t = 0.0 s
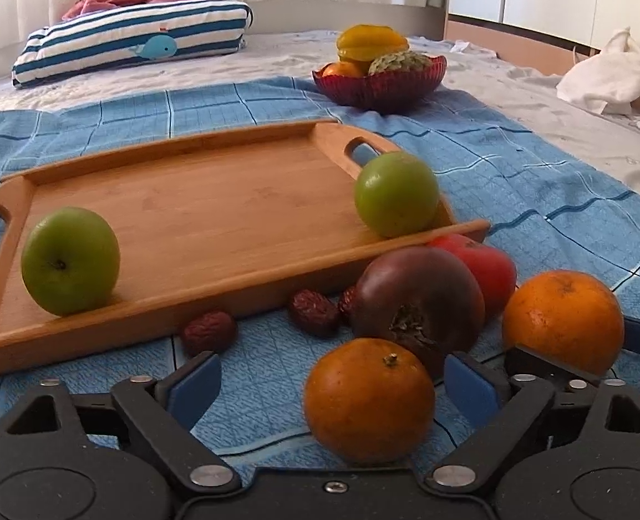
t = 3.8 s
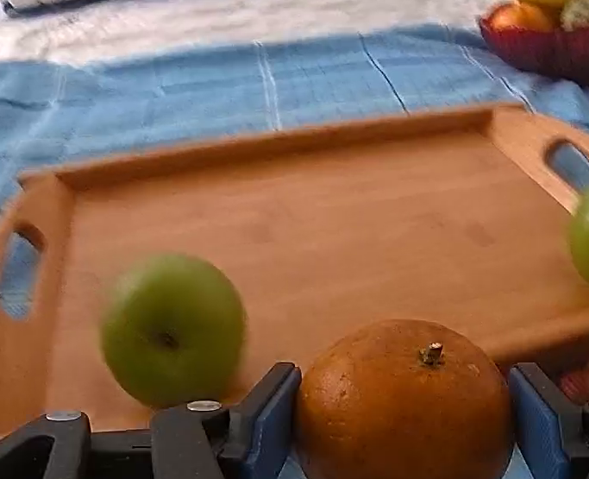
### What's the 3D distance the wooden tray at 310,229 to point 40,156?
approx 25.2 cm

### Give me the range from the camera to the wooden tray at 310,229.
That's 36.2 cm.

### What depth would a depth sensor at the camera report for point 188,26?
I'd say 85.9 cm.

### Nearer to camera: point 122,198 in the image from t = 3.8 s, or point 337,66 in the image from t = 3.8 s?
The closer one is point 122,198 in the image from t = 3.8 s.

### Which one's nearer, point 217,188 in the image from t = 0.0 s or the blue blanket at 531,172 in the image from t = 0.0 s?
Point 217,188 in the image from t = 0.0 s is nearer.

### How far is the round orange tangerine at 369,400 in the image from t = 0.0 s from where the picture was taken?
Somewhere near 14.2 cm.

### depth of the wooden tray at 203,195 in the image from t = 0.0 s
32.8 cm, roughly.

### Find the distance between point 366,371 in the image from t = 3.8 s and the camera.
I'd estimate 12.4 cm.

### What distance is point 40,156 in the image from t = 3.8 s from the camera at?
Roughly 48.3 cm.

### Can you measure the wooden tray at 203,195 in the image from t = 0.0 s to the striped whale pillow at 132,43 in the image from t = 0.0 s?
About 87.9 cm.

